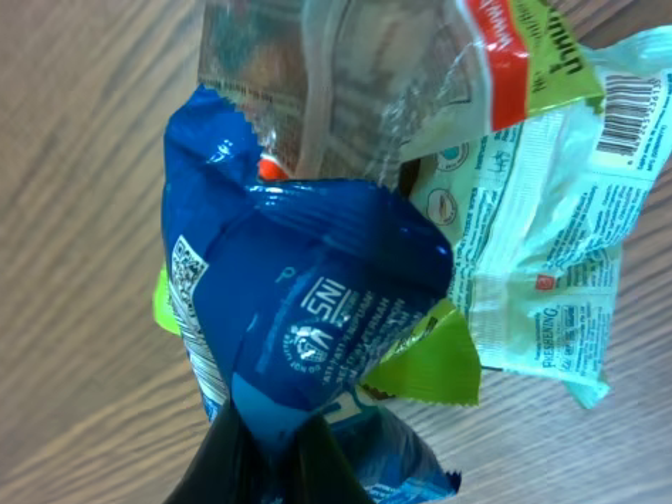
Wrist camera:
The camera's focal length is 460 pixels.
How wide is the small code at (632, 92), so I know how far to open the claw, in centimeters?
1.3 centimeters
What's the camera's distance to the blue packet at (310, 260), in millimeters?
78 millimeters
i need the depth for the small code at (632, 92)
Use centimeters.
13.2 centimeters
